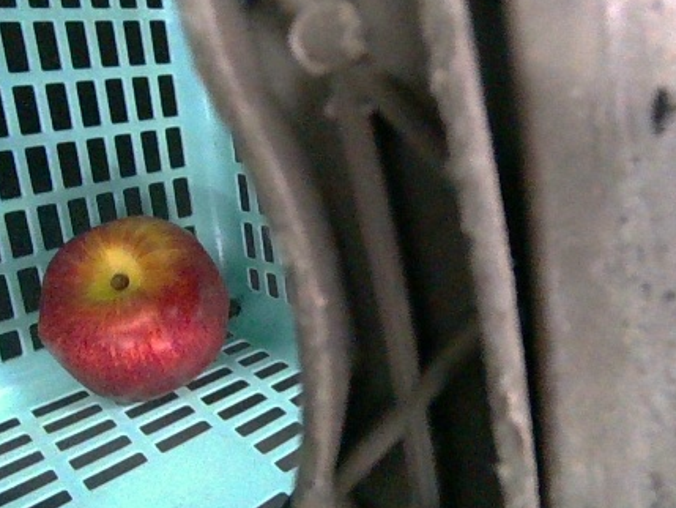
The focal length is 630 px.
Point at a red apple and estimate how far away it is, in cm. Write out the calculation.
Location: (134, 292)
Edge pixels: (94, 229), (169, 390)
Size in pixels = sqrt((169 - 94)^2 + (390 - 229)^2) = 178 px
Physical size: about 7.4 cm
Depth = focal length * physical size / size in pixels = 630 * 7.4 / 178 = 26.2 cm
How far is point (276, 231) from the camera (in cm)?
7.7
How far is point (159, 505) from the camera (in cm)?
23.2
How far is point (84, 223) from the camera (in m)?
0.289
